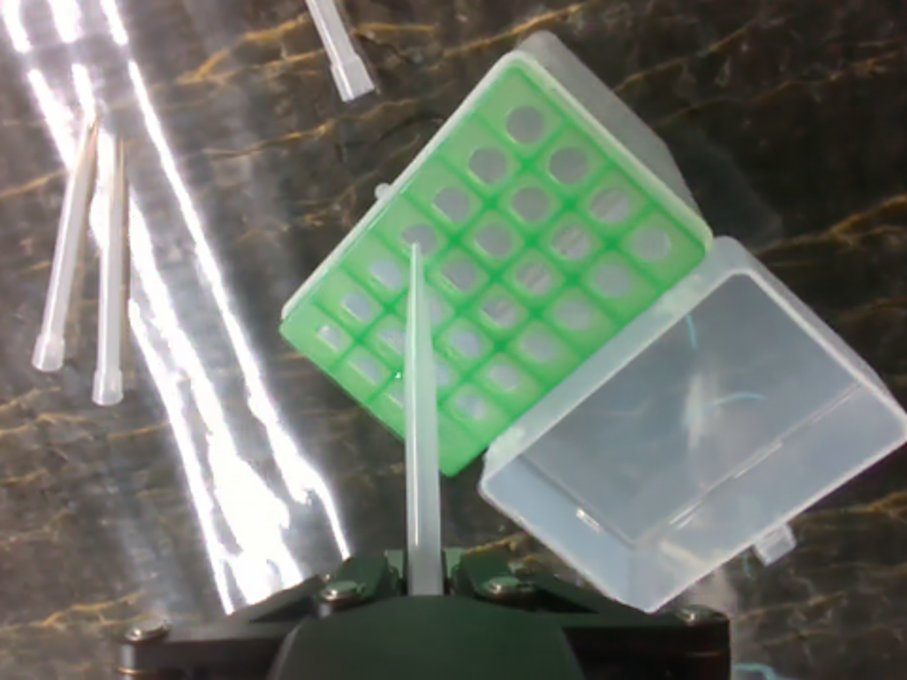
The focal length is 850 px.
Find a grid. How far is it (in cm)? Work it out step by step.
Position in the image: (552, 238)
Endpoints: (369, 408), (612, 149)
Apparent size = √((612 − 369)² + (408 − 149)²) = 355 px
Actual size ≈ 12.1 cm
Distance = focal length × actual size / apparent size = 850 × 12.1 / 355 = 29.0 cm
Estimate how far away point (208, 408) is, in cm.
47.9
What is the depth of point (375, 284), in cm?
28.3
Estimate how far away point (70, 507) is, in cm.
52.8
